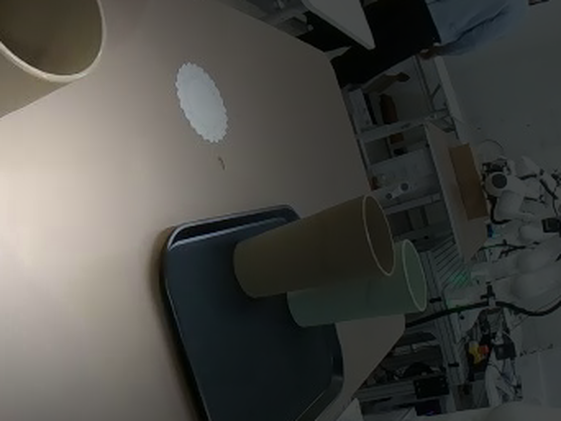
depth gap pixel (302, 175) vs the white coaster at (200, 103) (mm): 218
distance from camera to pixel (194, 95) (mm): 670
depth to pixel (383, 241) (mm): 630
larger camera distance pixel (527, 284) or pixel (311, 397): pixel (527, 284)
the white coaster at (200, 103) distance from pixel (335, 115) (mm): 490
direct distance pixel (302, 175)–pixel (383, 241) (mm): 285
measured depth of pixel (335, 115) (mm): 1120
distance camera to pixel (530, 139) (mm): 4878
